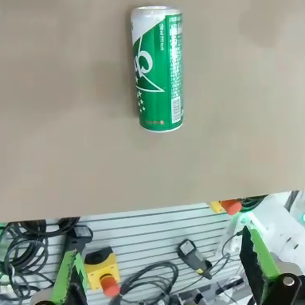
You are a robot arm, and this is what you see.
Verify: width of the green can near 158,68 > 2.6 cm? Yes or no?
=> Yes.
